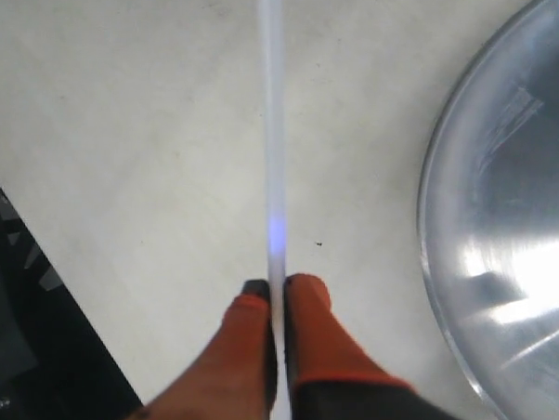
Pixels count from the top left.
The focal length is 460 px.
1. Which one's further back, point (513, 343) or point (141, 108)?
Point (141, 108)
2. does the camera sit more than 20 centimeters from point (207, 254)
Yes
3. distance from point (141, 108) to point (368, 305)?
Approx. 21.2 centimeters
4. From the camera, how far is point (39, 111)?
Approx. 37.8 centimeters
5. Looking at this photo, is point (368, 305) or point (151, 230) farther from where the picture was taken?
Point (151, 230)
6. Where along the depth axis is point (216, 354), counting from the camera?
Approx. 8.2 centimeters
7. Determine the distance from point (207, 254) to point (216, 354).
Approx. 23.2 centimeters
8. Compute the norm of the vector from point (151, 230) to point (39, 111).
Approx. 15.3 centimeters
